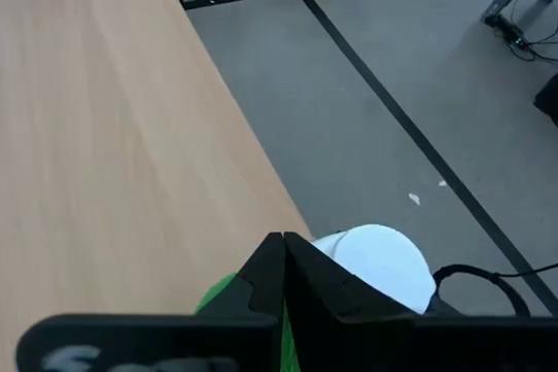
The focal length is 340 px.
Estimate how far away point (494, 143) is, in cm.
162.4
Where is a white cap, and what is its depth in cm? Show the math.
Position in the image: (378, 265)
Edges: (343, 231), (434, 290)
Size in pixels = √((434 - 343)² + (290 - 231)²) = 108 px
Actual size ≈ 4.0 cm
Distance = focal length × actual size / size in pixels = 340 × 4.0 / 108 = 12.6 cm
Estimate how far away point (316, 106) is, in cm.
158.4
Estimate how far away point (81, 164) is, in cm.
22.3
